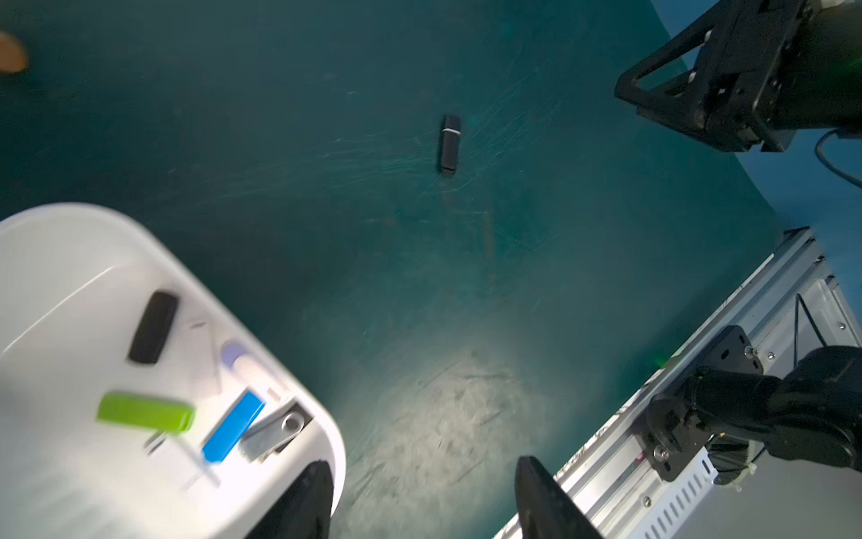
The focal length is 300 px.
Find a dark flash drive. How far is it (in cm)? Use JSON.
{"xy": [450, 135], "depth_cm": 30.1}
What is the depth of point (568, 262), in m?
0.33
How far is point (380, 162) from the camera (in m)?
0.28
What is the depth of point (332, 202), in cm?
27.1
